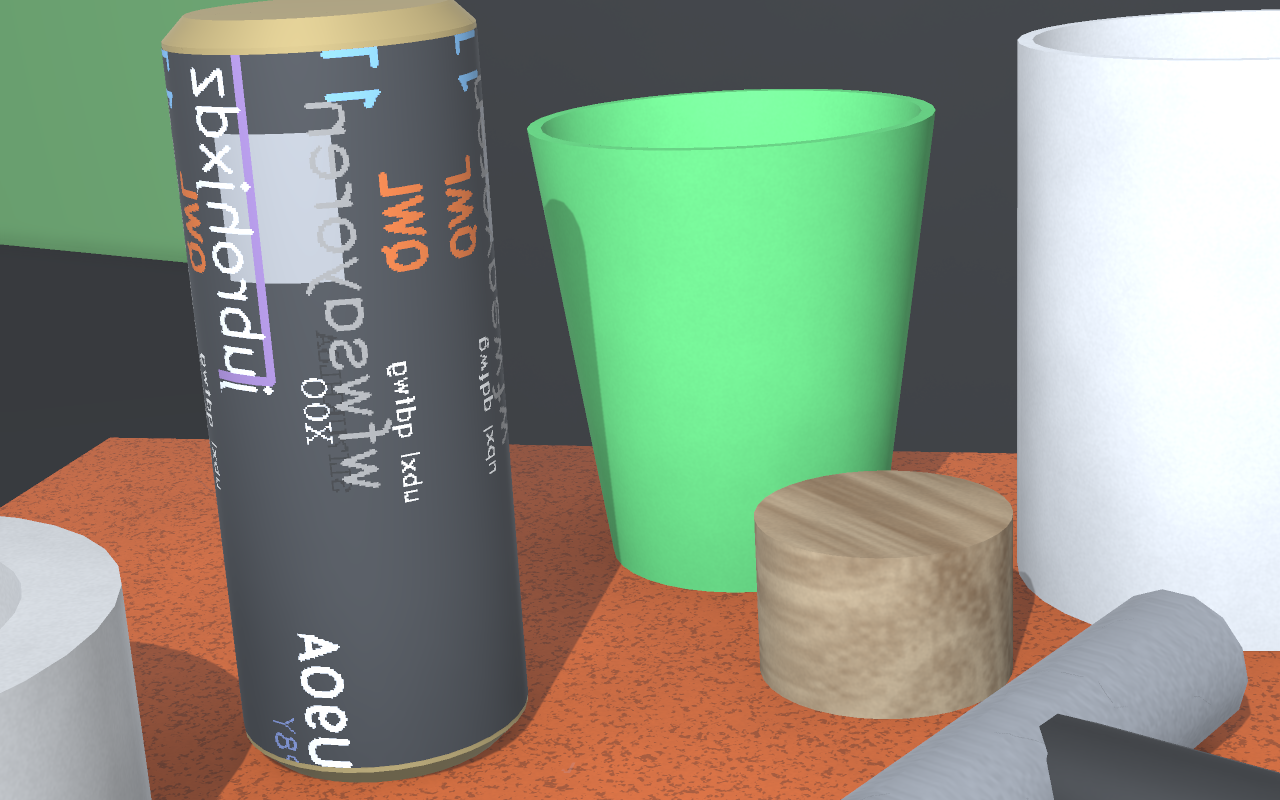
Question: Tell me the distance from the viewpoint to pixel (35, 38). Roughly is fine.
Answer: Its depth is about 404 centimeters.

Question: whether the cup at (732, 302) is farther from the viewer than the can at (352, 377)
Answer: Yes

Question: Estimate the camera's range to the cylinder at (885, 593). Roughly is fine.
Answer: I'd say 35 centimeters.

Question: Let me check the distance from the cylinder at (885, 593) to the cup at (732, 302). Roughly is fine.
Answer: It's about 7 centimeters.

Question: is pixel (354, 472) behind pixel (521, 532) depth-wise
Answer: No

